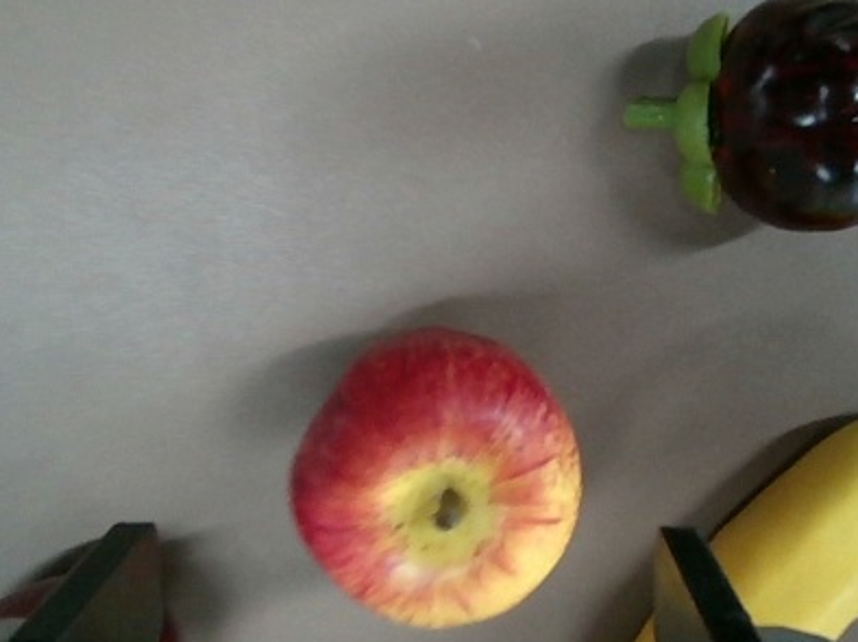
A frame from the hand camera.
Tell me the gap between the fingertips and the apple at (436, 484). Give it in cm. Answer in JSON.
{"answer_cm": 3.6}
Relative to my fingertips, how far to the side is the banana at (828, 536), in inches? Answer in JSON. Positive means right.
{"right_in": 4.4}
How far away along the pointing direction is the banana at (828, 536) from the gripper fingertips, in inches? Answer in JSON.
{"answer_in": 2.7}
